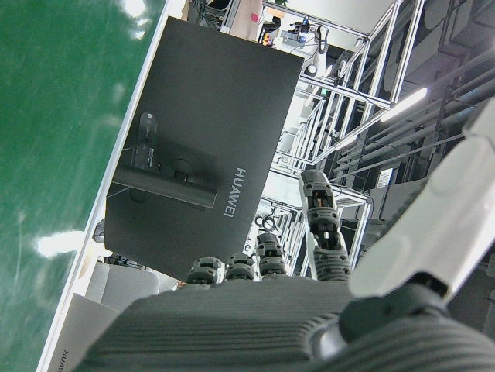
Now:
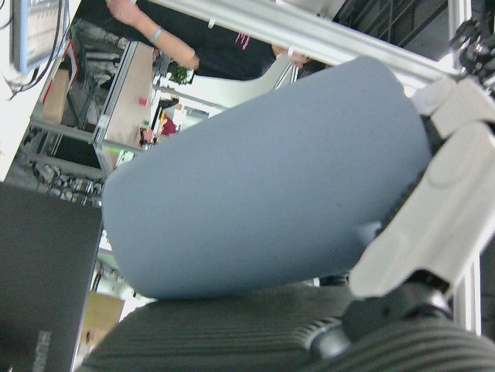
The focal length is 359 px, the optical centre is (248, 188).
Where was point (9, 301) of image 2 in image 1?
[213, 141]
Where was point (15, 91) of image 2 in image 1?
out of view
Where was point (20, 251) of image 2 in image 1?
[227, 95]
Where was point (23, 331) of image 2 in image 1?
[222, 168]
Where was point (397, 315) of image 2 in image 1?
on the gripper
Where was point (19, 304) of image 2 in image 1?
[221, 144]
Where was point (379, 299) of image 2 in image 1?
on the gripper
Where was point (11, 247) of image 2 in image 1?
[219, 91]
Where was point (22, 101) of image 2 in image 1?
out of view
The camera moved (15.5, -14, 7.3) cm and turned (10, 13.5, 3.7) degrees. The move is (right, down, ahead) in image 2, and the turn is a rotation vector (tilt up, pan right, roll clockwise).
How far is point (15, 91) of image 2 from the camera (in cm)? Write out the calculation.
Same point in image 1: out of view, so can't triangulate
Depth by eye ≈ 99.9 cm
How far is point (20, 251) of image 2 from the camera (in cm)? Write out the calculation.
Same point in image 1: (227, 95)
Lens distortion: small
Without the rotation = (227, 95) rotated by (-10, -13.5, -3.7) degrees = (137, 162)
Disparity in x = 137 - 20 = 117 px
Pixels from centre = 137 - 248 = -111 px
Depth = (focal length * move right - pixels from centre * move ahead) / disparity = (359 * 15.5 - (-111) * 7.3) / 117 = (5564.5 - (-810.3)) / 117 = 6374.8 / 117 = 54.5 cm
